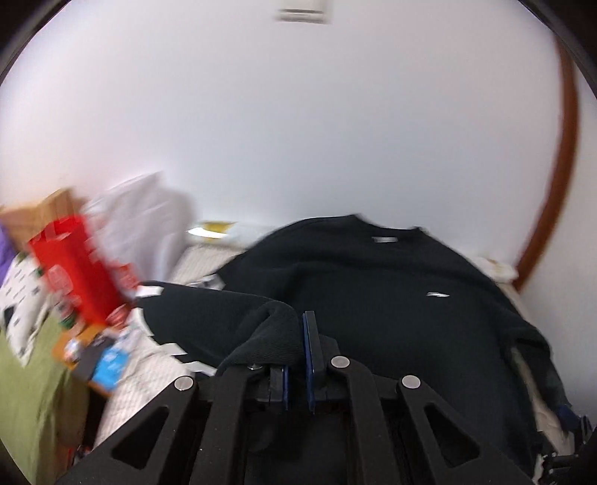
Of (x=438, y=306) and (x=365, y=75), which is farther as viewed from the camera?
(x=438, y=306)

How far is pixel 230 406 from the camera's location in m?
0.06

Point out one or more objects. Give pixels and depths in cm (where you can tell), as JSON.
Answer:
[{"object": "red bag", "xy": [75, 265]}, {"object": "sweatshirt", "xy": [373, 291], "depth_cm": 37.4}]

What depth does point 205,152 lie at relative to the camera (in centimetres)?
38.8

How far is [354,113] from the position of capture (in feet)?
1.11

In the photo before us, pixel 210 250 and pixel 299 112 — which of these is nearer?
pixel 299 112

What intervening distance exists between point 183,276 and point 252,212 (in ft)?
0.64

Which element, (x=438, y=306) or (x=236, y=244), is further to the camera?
(x=236, y=244)

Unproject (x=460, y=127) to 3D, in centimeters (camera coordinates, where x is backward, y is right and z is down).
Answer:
(-32.0, 32.6, -26.1)

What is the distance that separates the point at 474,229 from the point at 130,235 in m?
0.79

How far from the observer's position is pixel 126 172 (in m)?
0.40

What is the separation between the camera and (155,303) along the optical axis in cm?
14.0

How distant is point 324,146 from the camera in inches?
14.96

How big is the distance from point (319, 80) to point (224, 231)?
33.5cm

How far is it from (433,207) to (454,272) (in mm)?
150

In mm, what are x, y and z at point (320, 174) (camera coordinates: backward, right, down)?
(-416, 42, -157)

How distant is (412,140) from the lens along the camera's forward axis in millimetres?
356

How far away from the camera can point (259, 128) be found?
36.1cm
